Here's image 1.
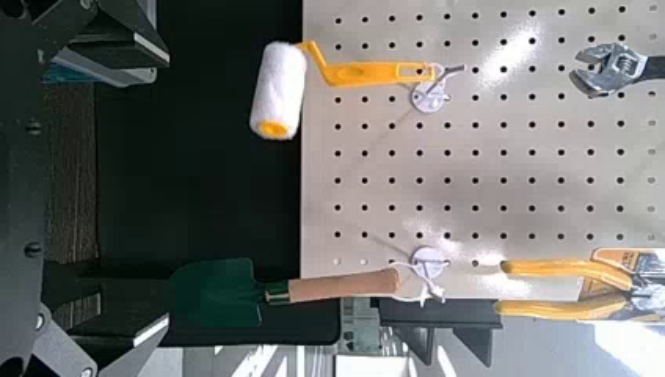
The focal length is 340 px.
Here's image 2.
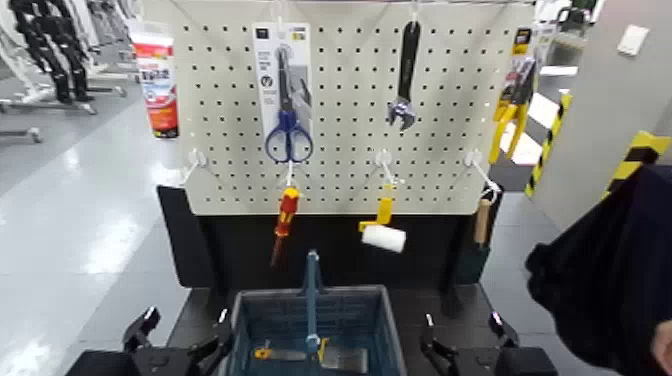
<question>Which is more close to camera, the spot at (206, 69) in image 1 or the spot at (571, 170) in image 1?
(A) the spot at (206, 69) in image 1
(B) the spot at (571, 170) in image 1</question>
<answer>(B)</answer>
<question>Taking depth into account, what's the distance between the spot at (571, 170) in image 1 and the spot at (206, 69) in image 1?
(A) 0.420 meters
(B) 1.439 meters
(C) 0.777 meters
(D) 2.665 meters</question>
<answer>(A)</answer>
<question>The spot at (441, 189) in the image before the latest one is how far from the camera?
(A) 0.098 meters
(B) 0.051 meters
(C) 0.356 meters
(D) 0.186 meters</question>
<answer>(C)</answer>
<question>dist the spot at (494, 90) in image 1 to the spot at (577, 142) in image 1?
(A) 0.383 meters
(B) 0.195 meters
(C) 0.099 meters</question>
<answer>(C)</answer>
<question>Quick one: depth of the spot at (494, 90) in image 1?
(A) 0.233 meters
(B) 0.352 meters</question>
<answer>(B)</answer>
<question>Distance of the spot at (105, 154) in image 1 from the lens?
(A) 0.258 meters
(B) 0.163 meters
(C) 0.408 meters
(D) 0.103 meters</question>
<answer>(C)</answer>
